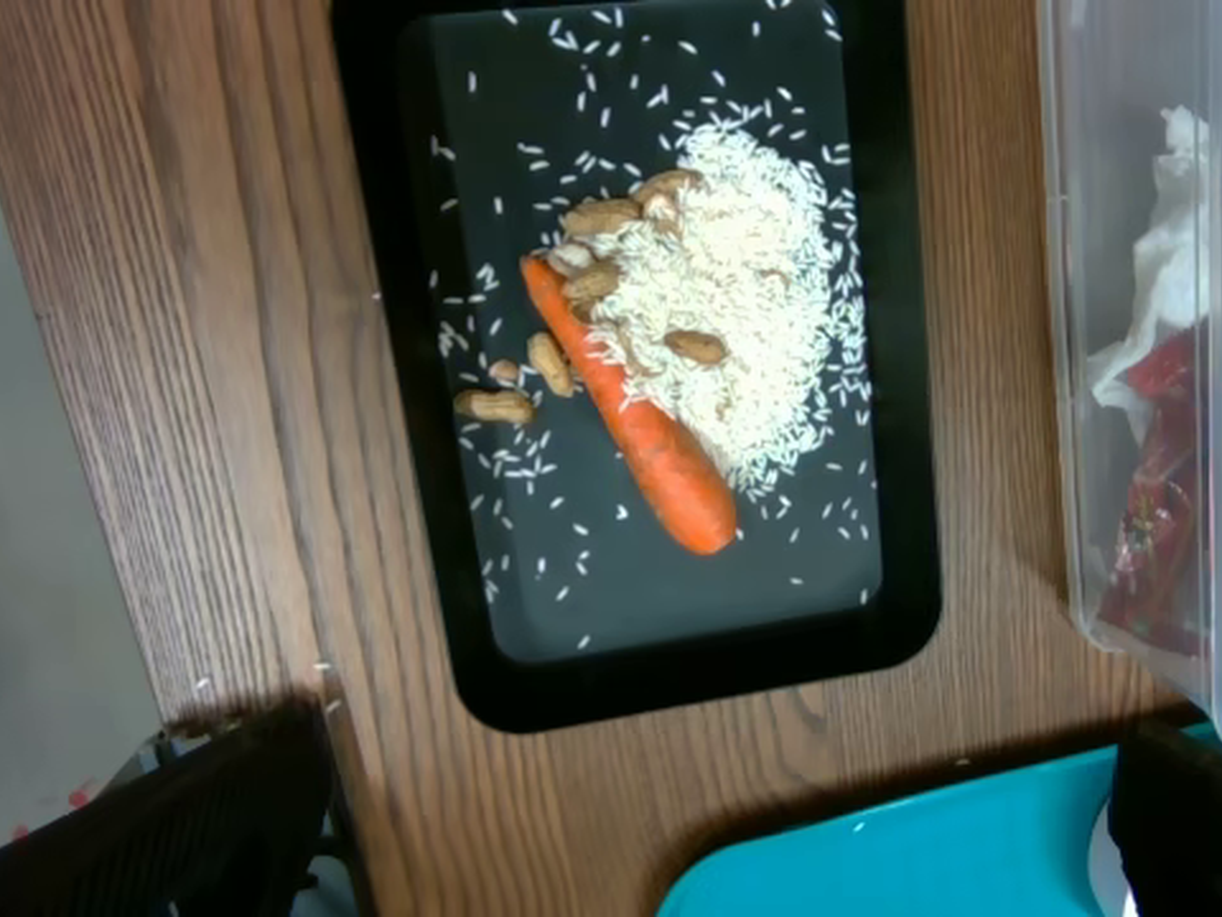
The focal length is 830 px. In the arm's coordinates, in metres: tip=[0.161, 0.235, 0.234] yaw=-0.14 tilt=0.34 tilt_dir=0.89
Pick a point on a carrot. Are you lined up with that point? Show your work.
Carrot: pixel (683, 487)
Spot straight below the gripper: (612, 448)
Error right in the image ≈ 0.026 m
Error up in the image ≈ -0.012 m
Image right, in the arm's axes = (cos(yaw), sin(yaw)) = (cos(-0.14), sin(-0.14)) = (0.990, -0.140)
Image up, in the arm's axes = (-sin(yaw), cos(yaw)) = (0.140, 0.990)
Move = error right * image right + error up * image up = 0.026 * (0.990, -0.140) + (-0.012) * (0.140, 0.990) = (0.024, -0.016) m
Goal = tip + move = (0.161, 0.235) + (0.024, -0.016) = (0.185, 0.219) m
Distance to move = sqrt(0.024^2 + (-0.016)^2) = 0.029 m
Lined up (within 0.02 m)? 0.029 >= 0.02, so no
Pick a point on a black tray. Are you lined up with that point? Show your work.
Black tray: pixel (678, 627)
Spot straight below the gripper: (612, 448)
Error right in the image ≈ 0.027 m
Error up in the image ≈ -0.076 m
Image right, in the arm's axes = (cos(yaw), sin(yaw)) = (cos(-0.14), sin(-0.14)) = (0.990, -0.140)
Image up, in the arm's axes = (-sin(yaw), cos(yaw)) = (0.140, 0.990)
Move = error right * image right + error up * image up = 0.027 * (0.990, -0.140) + (-0.076) * (0.140, 0.990) = (0.016, -0.079) m
Goal = tip + move = (0.161, 0.235) + (0.016, -0.079) = (0.177, 0.156) m
Distance to move = sqrt(0.016^2 + (-0.079)^2) = 0.081 m
Lined up (within 0.02 m)? 0.081 >= 0.02, so no
